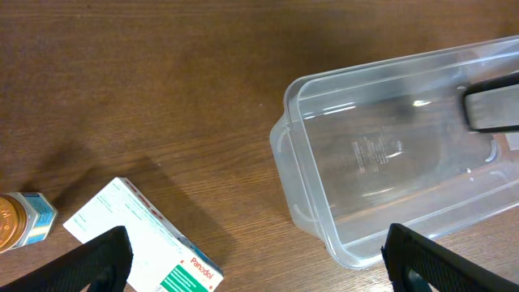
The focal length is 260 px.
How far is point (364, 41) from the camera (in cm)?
32.5
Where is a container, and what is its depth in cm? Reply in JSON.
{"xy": [27, 212], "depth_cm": 18.3}
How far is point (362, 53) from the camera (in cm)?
32.1
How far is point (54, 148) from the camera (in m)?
0.23
